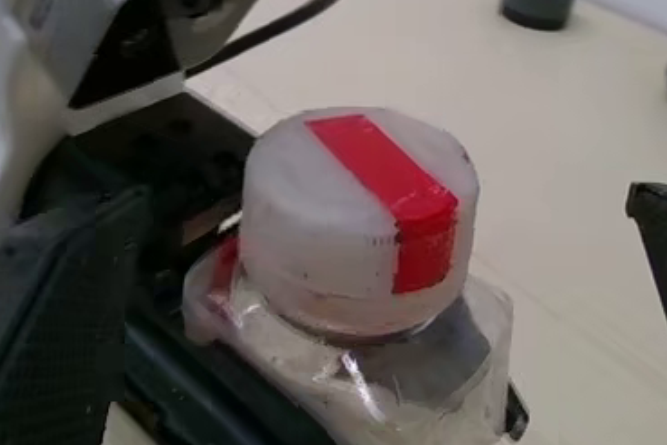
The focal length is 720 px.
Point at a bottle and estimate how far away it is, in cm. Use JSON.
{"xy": [340, 290], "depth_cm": 10.2}
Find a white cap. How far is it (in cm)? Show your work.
Position in the image: (360, 196)
Opposite edges: (244, 212), (472, 231)
Apparent span = √((472 − 244)² + (231 − 212)²) = 229 px
Actual span ≈ 3.5 cm
Distance from the camera = focal length × actual span ÷ apparent span = 720 × 3.5 ÷ 229 = 11.0 cm
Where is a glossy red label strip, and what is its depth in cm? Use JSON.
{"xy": [422, 205], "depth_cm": 10.1}
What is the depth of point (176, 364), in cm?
11.9
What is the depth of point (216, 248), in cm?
14.3
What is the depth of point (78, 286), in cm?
7.7
